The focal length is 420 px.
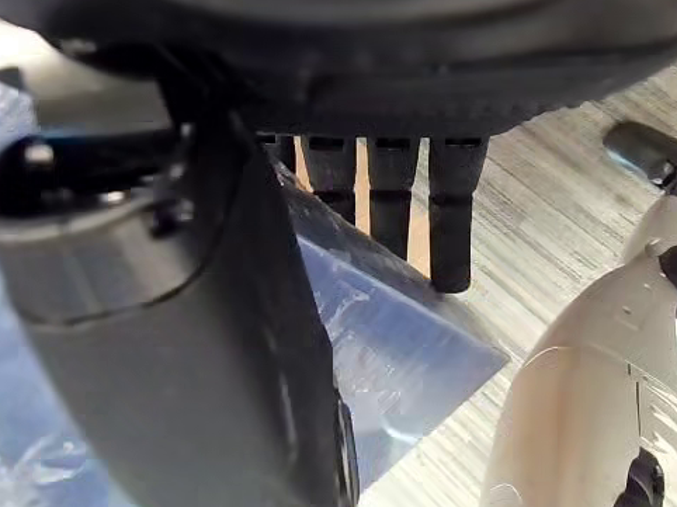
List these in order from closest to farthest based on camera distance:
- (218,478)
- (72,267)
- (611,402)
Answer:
(72,267) → (218,478) → (611,402)

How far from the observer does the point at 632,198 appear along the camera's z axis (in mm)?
672

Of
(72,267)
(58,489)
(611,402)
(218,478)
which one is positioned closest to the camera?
(72,267)

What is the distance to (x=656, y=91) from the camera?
586 millimetres

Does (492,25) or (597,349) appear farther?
(597,349)

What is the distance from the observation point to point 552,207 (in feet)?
2.485

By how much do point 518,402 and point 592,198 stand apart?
23.30 inches

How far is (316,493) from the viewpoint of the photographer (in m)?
0.081

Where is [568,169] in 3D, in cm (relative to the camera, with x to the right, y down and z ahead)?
(39.1, -14.3, 70.9)

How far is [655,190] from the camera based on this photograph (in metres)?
0.648

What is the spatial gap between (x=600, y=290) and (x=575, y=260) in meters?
0.526

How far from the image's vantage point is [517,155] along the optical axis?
2.460 ft

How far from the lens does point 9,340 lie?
0.264 feet

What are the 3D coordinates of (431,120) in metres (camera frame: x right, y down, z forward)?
(0.017, -0.025, 0.077)

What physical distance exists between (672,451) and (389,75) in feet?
0.972

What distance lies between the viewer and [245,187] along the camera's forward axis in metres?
0.054

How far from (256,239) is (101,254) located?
0.72 inches

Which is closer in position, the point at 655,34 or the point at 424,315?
the point at 655,34

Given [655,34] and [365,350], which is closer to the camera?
[655,34]

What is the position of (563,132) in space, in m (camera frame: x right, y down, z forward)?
(0.372, -0.198, 0.685)

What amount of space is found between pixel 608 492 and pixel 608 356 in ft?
0.280

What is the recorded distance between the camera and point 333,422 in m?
0.084

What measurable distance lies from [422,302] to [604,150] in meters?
0.688
